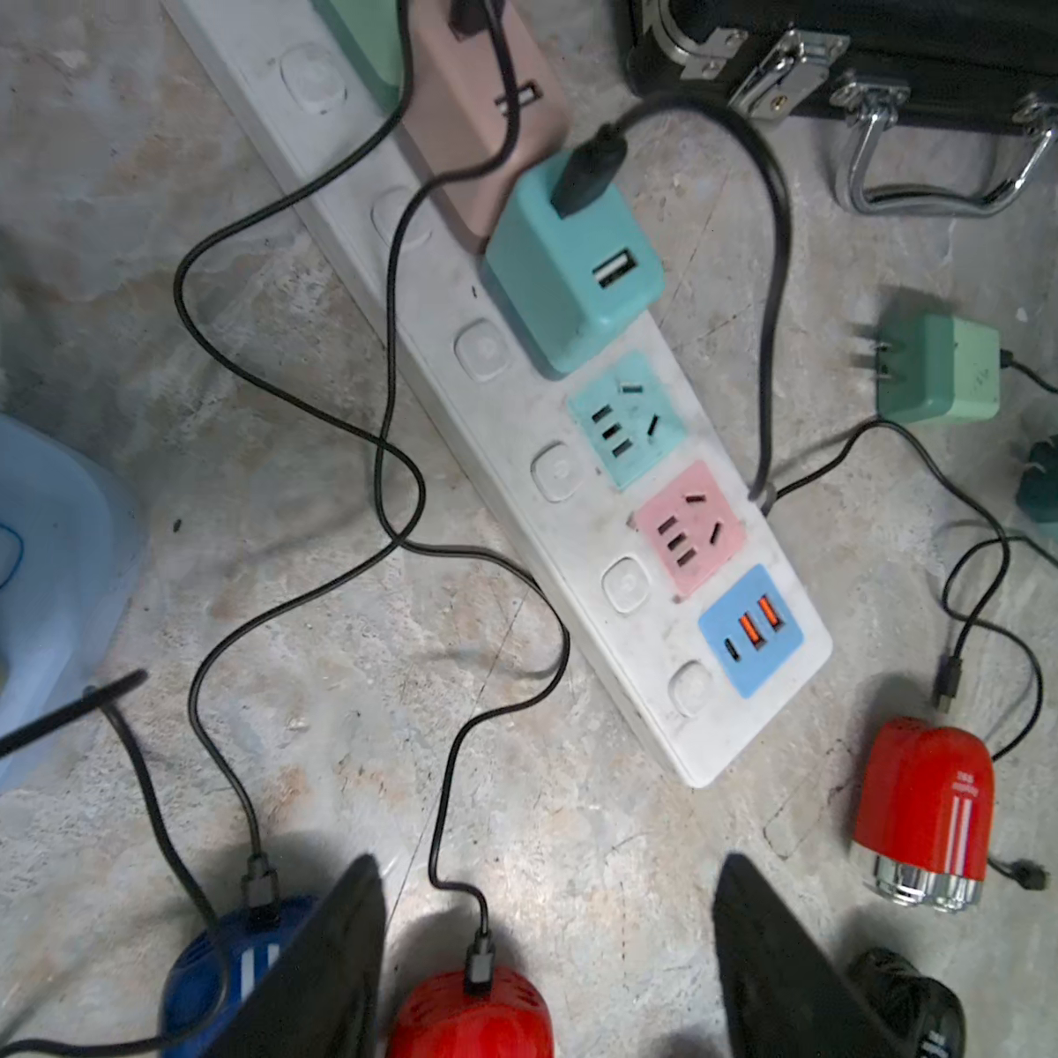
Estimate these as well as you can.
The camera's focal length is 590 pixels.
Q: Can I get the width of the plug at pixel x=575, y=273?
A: Roughly 1.7 inches.
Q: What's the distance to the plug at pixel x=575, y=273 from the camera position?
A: Roughly 5.7 inches.
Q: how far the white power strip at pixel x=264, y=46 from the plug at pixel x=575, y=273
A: Roughly 4.4 inches.
